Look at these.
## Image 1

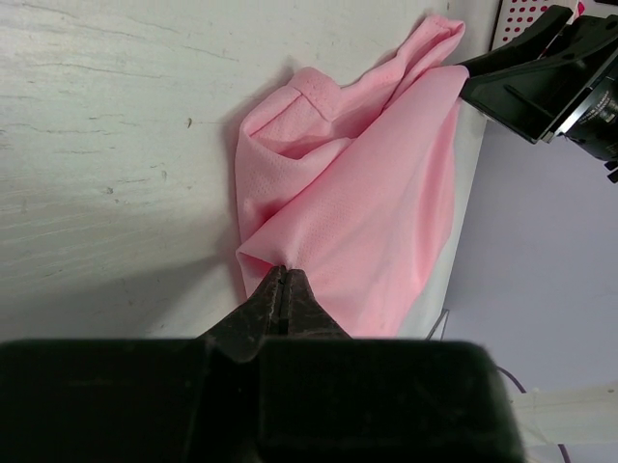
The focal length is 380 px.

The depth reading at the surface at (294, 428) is 3.0cm.
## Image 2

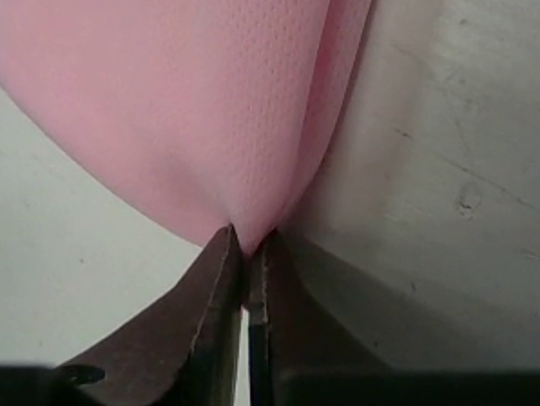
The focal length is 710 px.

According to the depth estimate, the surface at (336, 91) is 12.2cm from the camera.
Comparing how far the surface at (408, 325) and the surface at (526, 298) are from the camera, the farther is the surface at (408, 325).
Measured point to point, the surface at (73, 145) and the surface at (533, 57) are 11.9cm apart.
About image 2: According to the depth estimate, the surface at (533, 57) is 9.5cm from the camera.
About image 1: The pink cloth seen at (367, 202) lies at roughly 19.2cm from the camera.
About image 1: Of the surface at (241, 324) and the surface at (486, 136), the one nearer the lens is the surface at (241, 324).
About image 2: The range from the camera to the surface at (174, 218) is 16.2cm.
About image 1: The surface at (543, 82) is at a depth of 29.7cm.
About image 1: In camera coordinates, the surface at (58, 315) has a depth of 10.2cm.
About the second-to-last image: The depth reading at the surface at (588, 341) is 71.7cm.
